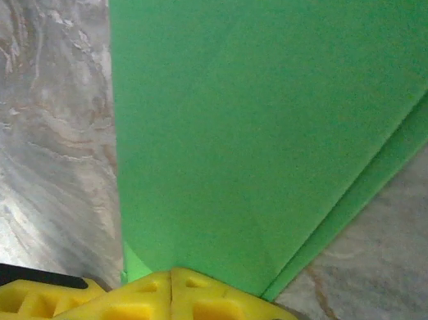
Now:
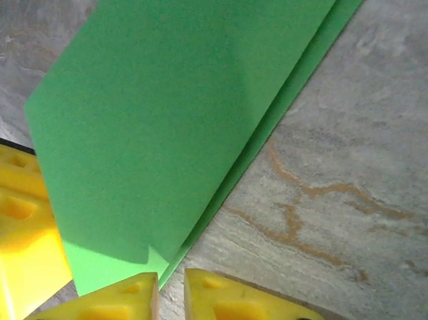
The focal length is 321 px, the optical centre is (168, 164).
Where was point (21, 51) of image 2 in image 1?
[27, 126]
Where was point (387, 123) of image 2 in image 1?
out of view
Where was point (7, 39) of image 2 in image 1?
[12, 112]
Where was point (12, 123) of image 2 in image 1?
[22, 193]
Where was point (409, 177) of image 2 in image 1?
out of view
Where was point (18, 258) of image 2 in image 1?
out of view
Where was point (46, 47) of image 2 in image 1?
[52, 127]
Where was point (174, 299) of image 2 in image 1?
out of view
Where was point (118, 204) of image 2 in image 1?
out of view
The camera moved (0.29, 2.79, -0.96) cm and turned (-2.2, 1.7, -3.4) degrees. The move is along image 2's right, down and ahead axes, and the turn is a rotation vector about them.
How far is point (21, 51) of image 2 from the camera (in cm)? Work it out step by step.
In image 1: (27, 126)
Lens distortion: small
Corrected for the turn = (27, 126) rotated by (2.2, -1.7, 3.4) degrees = (18, 104)
Parallax in y = 104 − 51 = 53 px
Pixels from centre = 104 − 164 = -60 px
Depth = (focal length × move down − pixels from centre × move ahead) ÷ parallax = (321 × 2.79 − (-60) × (-0.96)) ÷ 53 = (895.59 − 57.6) ÷ 53 = 837.99 ÷ 53 = 15.8 cm
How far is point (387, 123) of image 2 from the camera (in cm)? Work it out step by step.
In image 1: out of view, so can't triangulate
Estimated depth ≈ 5.8 cm
